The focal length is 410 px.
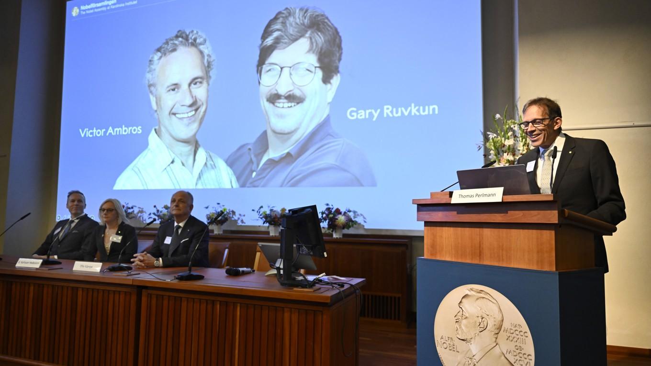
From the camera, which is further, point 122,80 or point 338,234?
point 122,80

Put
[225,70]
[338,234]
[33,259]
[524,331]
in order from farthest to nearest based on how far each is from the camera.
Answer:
[225,70] > [338,234] > [33,259] > [524,331]

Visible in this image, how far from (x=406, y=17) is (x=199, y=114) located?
2.74 meters

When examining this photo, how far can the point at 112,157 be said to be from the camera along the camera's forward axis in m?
5.68

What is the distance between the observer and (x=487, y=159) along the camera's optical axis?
3932 mm

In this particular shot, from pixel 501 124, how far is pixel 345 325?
108 inches

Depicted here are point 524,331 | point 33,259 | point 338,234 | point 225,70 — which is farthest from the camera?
point 225,70

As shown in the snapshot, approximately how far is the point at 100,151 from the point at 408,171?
168 inches

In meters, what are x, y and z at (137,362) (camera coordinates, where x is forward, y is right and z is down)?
(2.38, -1.08, 1.03)

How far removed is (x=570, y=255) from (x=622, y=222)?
2.41 metres

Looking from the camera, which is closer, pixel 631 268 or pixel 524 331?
pixel 524 331

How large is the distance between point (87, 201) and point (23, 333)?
3438 millimetres

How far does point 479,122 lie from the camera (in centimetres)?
405

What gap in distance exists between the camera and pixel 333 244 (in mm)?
4273

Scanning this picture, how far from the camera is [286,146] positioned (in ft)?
15.8

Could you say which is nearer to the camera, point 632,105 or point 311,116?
point 632,105

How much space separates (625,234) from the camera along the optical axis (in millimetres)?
3254

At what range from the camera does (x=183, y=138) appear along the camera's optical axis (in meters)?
5.31

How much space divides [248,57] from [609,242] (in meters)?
4.15

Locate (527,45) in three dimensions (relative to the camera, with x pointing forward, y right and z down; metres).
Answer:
(3.59, 1.75, -1.19)

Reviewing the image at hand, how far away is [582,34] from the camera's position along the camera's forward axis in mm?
3420

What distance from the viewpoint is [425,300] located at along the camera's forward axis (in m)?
1.55

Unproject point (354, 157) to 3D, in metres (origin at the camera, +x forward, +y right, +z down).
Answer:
(4.50, 0.32, -0.28)
